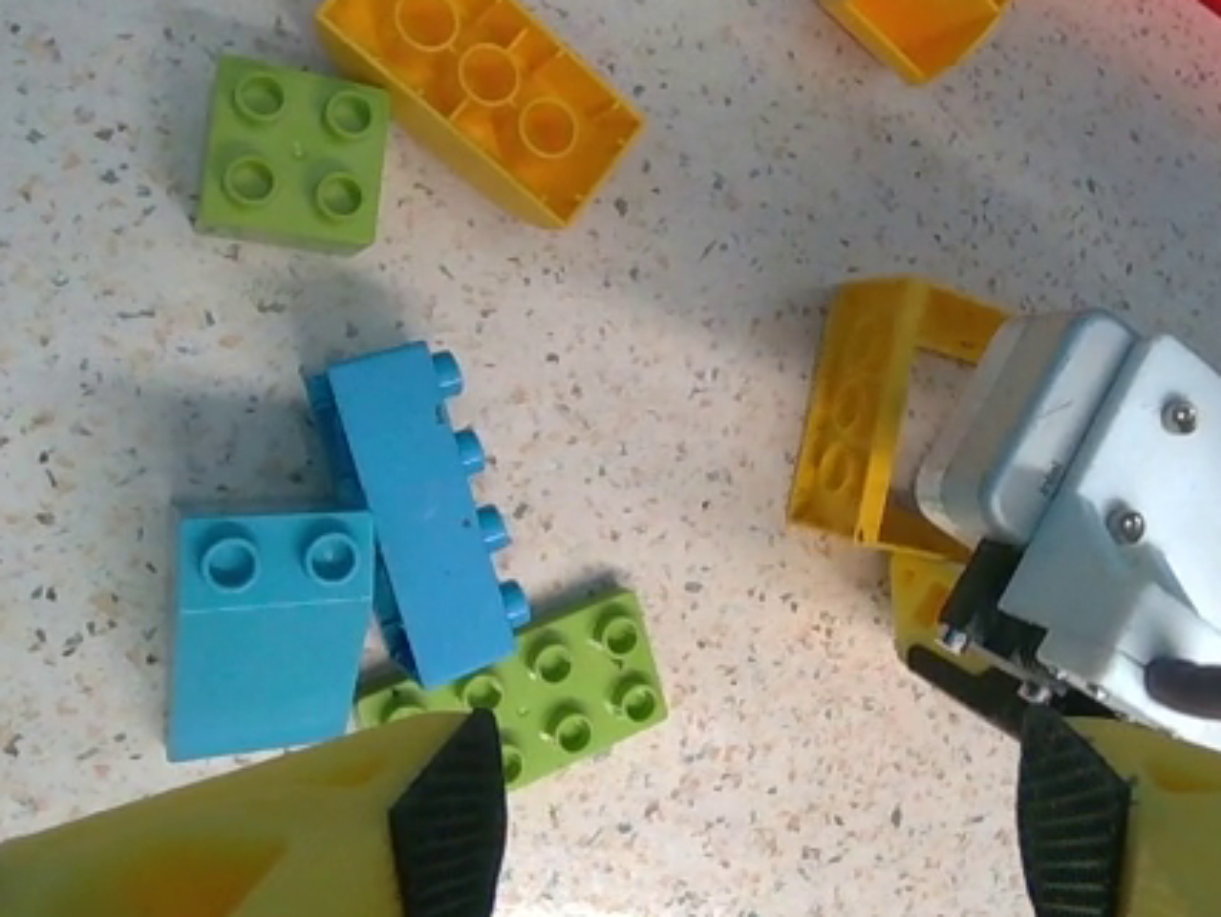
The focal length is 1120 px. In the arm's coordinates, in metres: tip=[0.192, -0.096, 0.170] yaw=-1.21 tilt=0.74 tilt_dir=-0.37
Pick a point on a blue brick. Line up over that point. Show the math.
Blue brick: at (419, 508)
Going straight down, the gripper lands at: (396, 582)
Gap right in the picture ≈ 0.004 m
Gap up in the picture ≈ 0.013 m
Picture right, in the arm's axes = (cos(yaw), sin(yaw)) = (cos(-1.21), sin(-1.21)) = (0.353, -0.936)
Picture up, in the arm's axes = (-sin(yaw), cos(yaw)) = (0.936, 0.353)
Move = gap right × picture right + gap up × picture up = 0.004 × (0.353, -0.936) + 0.013 × (0.936, 0.353) = (0.014, 0.001) m
Goal = tip + move = (0.192, -0.096) + (0.014, 0.001) = (0.206, -0.095) m
Distance to move = √(0.014² + 0.001²) = 0.014 m
Lined up before moving (within 0.02 m)? 0.014 < 0.02, so yes
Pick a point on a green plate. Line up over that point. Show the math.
Green plate: at (534, 680)
Going straight down, the gripper lands at: (396, 582)
Gap right in the picture ≈ 0.034 m
Gap up in the picture ≈ -0.026 m
Picture right, in the arm's axes = (cos(yaw), sin(yaw)) = (cos(-1.21), sin(-1.21)) = (0.353, -0.936)
Picture up, in the arm's axes = (-sin(yaw), cos(yaw)) = (0.936, 0.353)
Move = gap right × picture right + gap up × picture up = 0.034 × (0.353, -0.936) + (-0.026) × (0.936, 0.353) = (-0.012, -0.041) m
Goal = tip + move = (0.192, -0.096) + (-0.012, -0.041) = (0.180, -0.137) m
Distance to move = √((-0.012)² + (-0.041)²) = 0.043 m
Lined up before moving (within 0.02 m)? 0.043 ≥ 0.02, so no
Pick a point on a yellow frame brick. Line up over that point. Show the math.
Yellow frame brick: at (869, 408)
Going straight down, the gripper lands at: (396, 582)
Gap right in the picture ≈ 0.108 m
Gap up in the picture ≈ 0.033 m
Picture right, in the arm's axes = (cos(yaw), sin(yaw)) = (cos(-1.21), sin(-1.21)) = (0.353, -0.936)
Picture up, in the arm's axes = (-sin(yaw), cos(yaw)) = (0.936, 0.353)
Move = gap right × picture right + gap up × picture up = 0.108 × (0.353, -0.936) + 0.033 × (0.936, 0.353) = (0.069, -0.089) m
Goal = tip + move = (0.192, -0.096) + (0.069, -0.089) = (0.261, -0.185) m
Distance to move = √(0.069² + (-0.089)²) = 0.113 m
Lined up before moving (within 0.02 m)? 0.113 ≥ 0.02, so no
